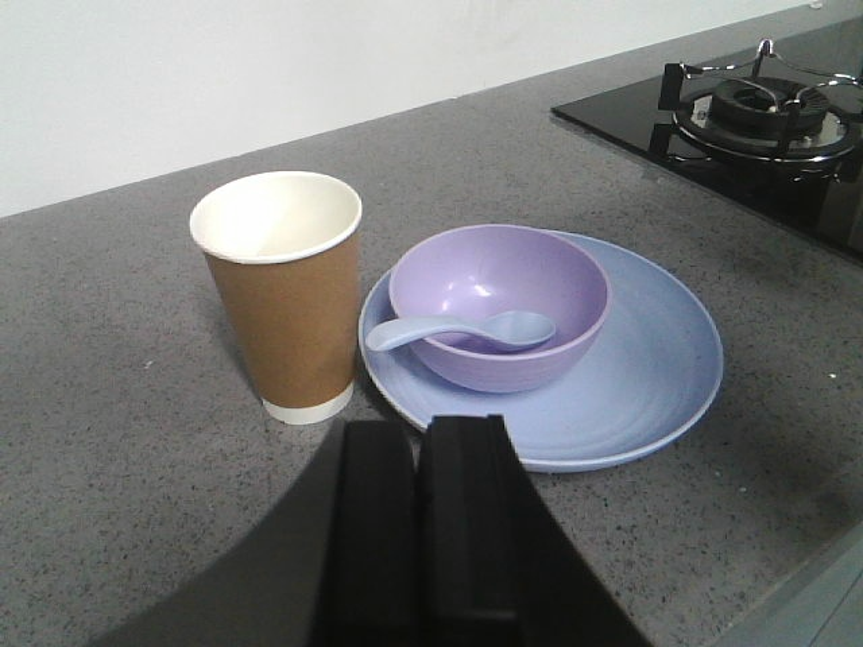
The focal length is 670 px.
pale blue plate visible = Yes
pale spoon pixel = x=460, y=325
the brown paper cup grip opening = 7.4 cm
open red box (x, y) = Not in frame
